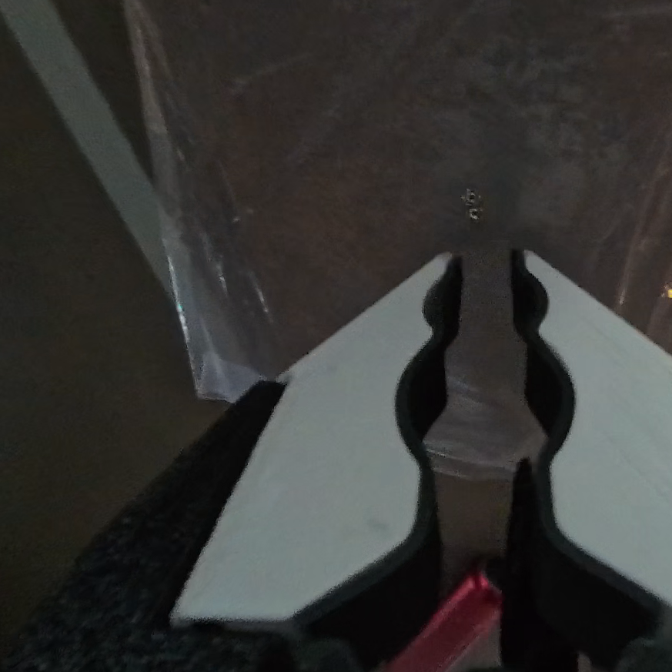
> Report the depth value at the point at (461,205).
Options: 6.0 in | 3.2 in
6.0 in
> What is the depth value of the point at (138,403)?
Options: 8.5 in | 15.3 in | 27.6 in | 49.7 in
8.5 in
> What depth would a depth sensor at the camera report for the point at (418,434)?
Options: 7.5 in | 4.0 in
4.0 in
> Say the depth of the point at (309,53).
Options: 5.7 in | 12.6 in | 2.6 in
5.7 in
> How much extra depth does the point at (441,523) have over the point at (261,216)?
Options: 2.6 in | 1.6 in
1.6 in
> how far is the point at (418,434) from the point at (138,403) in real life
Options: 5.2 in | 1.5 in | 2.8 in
5.2 in
